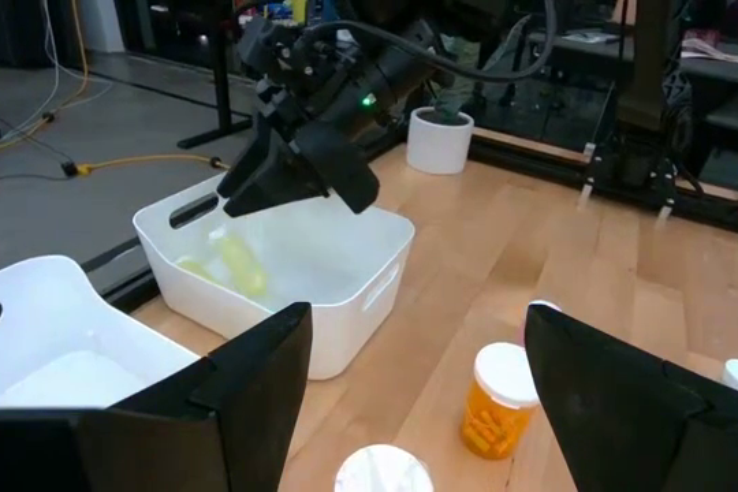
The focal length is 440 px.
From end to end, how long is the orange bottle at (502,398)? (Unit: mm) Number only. 75
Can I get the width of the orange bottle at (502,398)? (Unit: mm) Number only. 38
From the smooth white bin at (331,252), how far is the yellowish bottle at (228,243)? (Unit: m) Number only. 0.100
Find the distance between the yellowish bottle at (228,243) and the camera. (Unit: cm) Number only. 42.9
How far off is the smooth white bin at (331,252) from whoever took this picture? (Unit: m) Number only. 0.426
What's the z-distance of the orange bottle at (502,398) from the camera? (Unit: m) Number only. 0.249
